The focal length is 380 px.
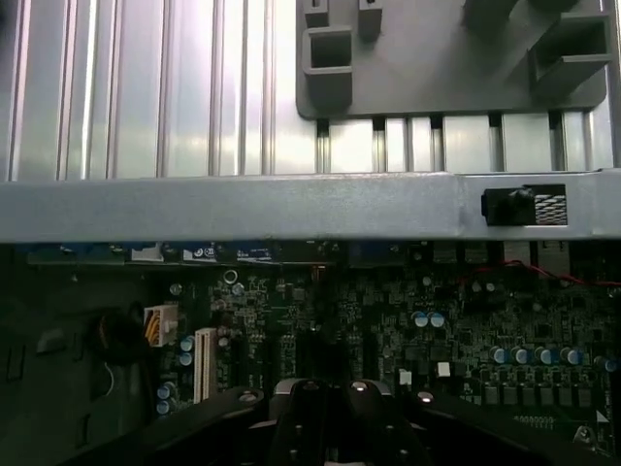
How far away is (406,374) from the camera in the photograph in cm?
21.5

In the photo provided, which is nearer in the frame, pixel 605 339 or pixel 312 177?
pixel 312 177

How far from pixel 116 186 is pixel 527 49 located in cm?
28.1

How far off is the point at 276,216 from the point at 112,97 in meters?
0.260

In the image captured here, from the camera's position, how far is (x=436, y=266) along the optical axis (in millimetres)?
234

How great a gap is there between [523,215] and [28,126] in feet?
1.132

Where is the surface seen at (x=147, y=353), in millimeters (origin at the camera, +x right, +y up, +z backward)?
(-90, -64, -209)

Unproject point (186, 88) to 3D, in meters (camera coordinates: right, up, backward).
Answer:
(-0.092, 0.111, -0.283)

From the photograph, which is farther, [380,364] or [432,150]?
[432,150]

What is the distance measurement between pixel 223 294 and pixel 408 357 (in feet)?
0.402

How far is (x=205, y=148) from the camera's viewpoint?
278 millimetres

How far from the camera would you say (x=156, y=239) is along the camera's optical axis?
0.098 m

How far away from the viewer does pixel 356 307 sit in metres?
0.239

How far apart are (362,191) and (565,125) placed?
0.240 metres

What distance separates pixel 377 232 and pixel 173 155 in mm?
228

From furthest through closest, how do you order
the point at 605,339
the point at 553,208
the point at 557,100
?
the point at 557,100 → the point at 605,339 → the point at 553,208

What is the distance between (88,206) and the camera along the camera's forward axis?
0.328 ft

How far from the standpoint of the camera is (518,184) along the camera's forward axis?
3.63 inches

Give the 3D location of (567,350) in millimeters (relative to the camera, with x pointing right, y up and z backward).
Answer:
(150, -66, -220)

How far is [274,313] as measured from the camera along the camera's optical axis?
0.243 metres

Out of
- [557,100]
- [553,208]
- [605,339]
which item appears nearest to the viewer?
[553,208]

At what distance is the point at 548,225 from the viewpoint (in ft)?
0.297

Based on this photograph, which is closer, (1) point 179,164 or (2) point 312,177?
(2) point 312,177
